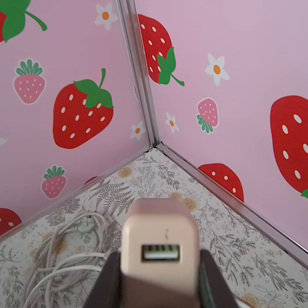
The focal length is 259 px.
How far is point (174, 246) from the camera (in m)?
0.084
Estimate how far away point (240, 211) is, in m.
0.579
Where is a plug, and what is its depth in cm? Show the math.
Location: (159, 256)
Opposite edges: (121, 277), (198, 277)
Span in the image = 198 - 121 = 77 px
Physical span: about 2.4 cm
Distance = focal length * physical span / span in the image = 259 * 2.4 / 77 = 8.1 cm
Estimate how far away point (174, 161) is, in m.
0.752
